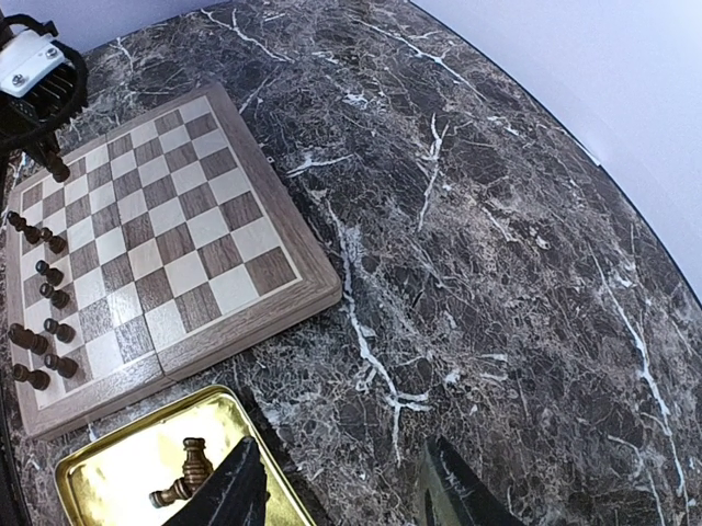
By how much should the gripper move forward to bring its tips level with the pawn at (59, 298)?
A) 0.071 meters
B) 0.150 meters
B
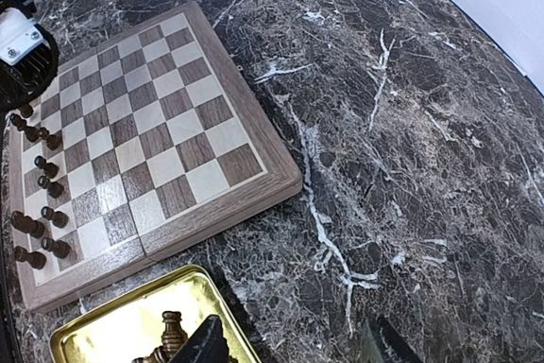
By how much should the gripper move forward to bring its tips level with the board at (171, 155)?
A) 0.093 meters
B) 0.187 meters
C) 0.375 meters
B
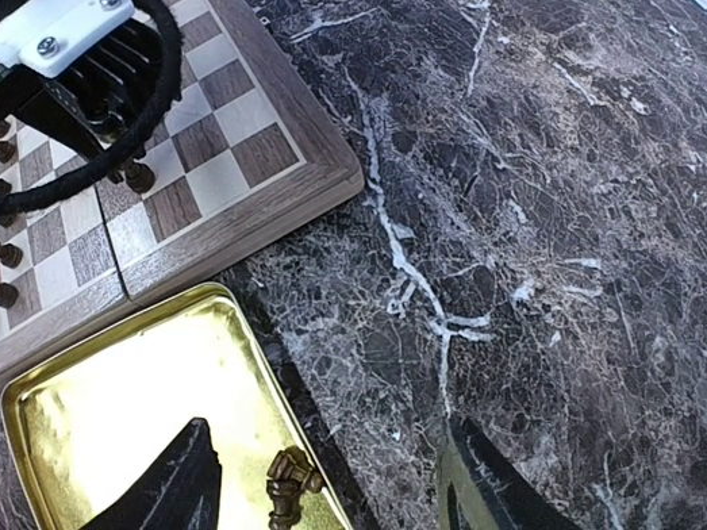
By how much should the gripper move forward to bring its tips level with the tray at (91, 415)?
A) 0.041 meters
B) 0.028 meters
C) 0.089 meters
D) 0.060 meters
C
